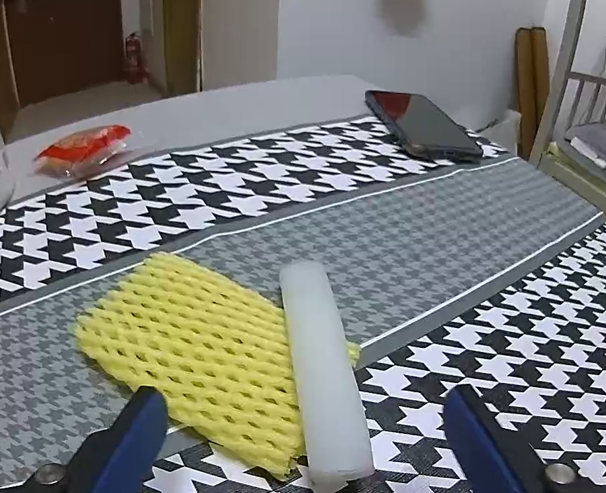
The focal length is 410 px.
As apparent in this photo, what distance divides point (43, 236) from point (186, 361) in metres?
0.158

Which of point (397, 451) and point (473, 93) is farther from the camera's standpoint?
point (473, 93)

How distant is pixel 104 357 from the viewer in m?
0.149

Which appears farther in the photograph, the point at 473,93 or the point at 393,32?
the point at 473,93

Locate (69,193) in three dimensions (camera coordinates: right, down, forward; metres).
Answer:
(-0.176, -0.043, 0.272)

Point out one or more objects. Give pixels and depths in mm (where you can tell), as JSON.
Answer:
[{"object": "houndstooth tablecloth", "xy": [434, 228], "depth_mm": 255}, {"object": "yellow foam net", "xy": [195, 348]}, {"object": "phone", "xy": [424, 126], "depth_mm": 374}, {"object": "red packet", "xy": [83, 146], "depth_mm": 286}, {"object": "white foam tube", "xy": [324, 381], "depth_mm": 140}]

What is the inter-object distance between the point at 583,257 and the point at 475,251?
94 millimetres

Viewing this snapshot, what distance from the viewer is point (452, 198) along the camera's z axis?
0.290 metres

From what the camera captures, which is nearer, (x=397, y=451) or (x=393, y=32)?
(x=397, y=451)

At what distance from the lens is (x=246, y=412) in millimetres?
137

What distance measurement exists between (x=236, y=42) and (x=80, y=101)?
211.6cm

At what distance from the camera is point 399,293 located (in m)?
0.207

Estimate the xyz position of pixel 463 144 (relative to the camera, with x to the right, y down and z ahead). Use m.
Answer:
(0.146, -0.095, 0.346)

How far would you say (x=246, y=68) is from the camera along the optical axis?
4.787ft

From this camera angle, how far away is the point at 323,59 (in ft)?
4.314

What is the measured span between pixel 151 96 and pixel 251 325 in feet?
10.241

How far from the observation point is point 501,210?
28.2 cm

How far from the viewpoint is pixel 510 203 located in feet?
0.958
